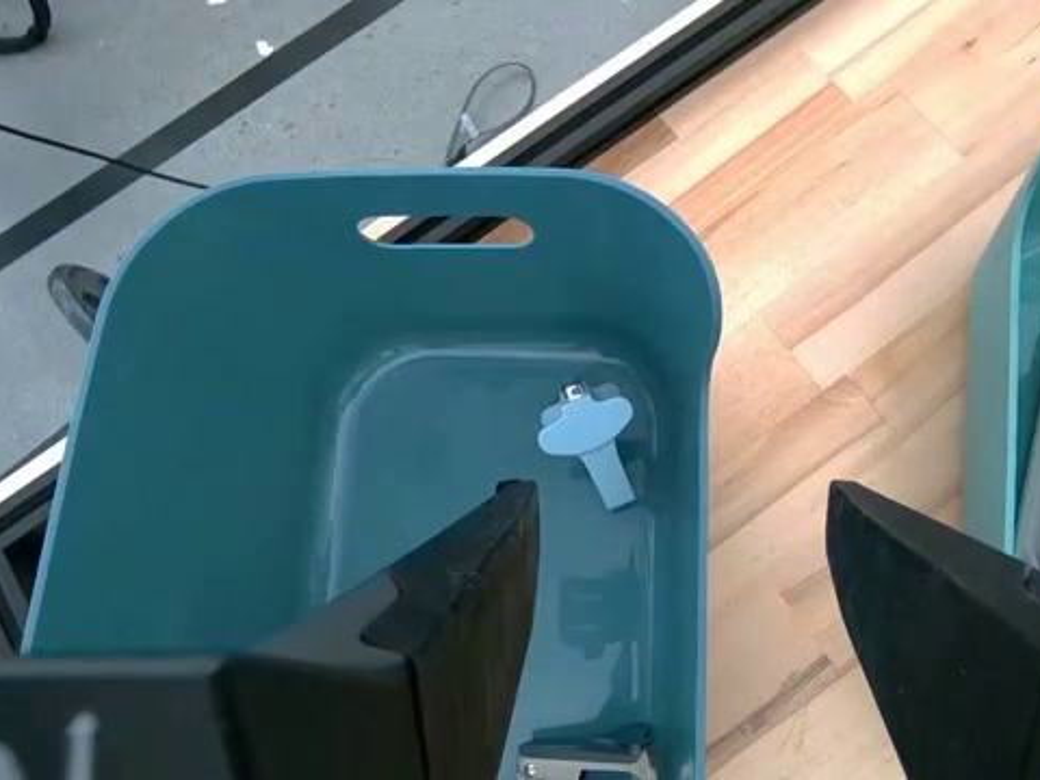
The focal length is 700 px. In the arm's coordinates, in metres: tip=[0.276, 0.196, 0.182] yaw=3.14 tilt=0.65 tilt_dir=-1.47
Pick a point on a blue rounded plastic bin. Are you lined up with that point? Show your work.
Blue rounded plastic bin: at (185, 282)
Where the gripper would land if lowered straight down: (689, 564)
Offset right in the image ≈ -0.160 m
Offset up in the image ≈ 0.088 m
Image right, in the arm's axes = (cos(yaw), sin(yaw)) = (cos(3.14), sin(3.14)) = (-1.000, 0.002)
Image up, in the arm's axes = (-sin(yaw), cos(yaw)) = (-0.002, -1.000)
Move = offset right × image right + offset up × image up = -0.160 × (-1.000, 0.002) + 0.088 × (-0.002, -1.000) = (0.160, -0.088) m
Target = tip + move = (0.276, 0.196) + (0.160, -0.088) = (0.436, 0.108) m
Length of the move = √(0.160² + (-0.088)²) = 0.183 m
Lined up (within 0.02 m)? 0.183 ≥ 0.02, so no
